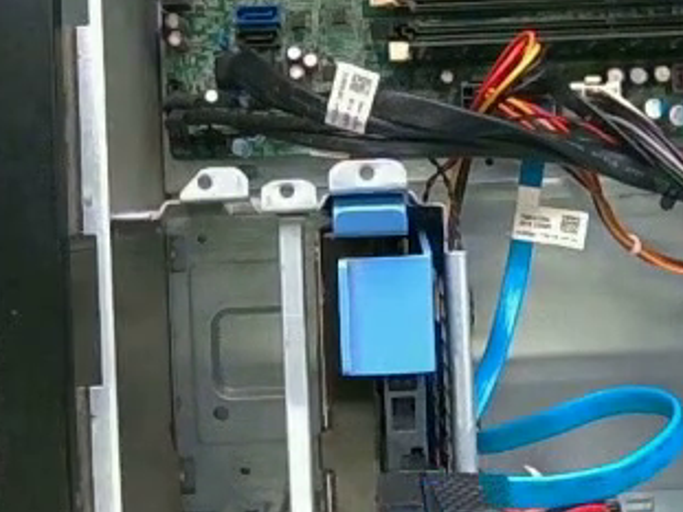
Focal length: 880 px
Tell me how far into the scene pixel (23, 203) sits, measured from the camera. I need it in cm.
18.0 centimeters

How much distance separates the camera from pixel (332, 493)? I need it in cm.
20.4 centimeters

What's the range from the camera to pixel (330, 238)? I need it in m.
0.200 meters

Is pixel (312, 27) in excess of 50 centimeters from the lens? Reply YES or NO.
NO

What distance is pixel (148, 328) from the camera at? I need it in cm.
31.4 centimeters

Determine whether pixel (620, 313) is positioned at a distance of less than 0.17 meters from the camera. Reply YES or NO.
NO

